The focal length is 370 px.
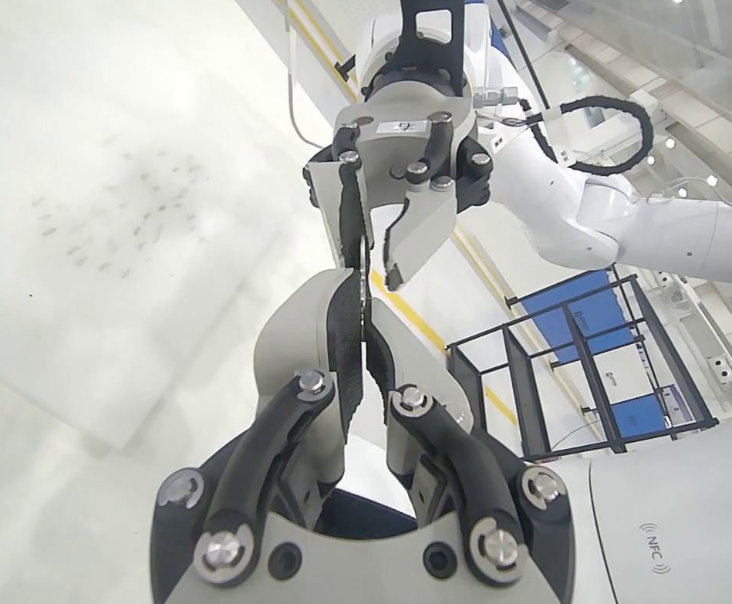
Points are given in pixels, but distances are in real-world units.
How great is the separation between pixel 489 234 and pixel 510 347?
205.2 cm

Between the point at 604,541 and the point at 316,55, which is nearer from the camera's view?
the point at 604,541

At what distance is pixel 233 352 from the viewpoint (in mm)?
268

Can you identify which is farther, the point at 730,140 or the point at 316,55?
the point at 730,140

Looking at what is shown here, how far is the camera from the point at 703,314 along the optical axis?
439.2 centimetres

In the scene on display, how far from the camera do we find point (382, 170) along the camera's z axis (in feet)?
0.604

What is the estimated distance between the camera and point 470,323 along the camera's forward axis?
3063 millimetres

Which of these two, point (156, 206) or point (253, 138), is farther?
point (253, 138)

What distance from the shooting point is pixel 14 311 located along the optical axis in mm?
168

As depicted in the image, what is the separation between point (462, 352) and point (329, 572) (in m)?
2.607

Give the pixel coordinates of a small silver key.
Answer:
[366,264]

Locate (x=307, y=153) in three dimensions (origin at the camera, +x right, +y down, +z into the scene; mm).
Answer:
(-75, -190, 474)

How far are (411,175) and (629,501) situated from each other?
0.360 m

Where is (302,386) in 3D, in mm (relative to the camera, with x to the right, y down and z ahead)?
(-15, 20, 87)

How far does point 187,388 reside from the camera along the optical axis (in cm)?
23.0

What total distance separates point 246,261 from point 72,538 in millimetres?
211

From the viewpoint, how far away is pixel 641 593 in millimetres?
268

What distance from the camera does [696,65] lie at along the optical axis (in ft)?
14.524
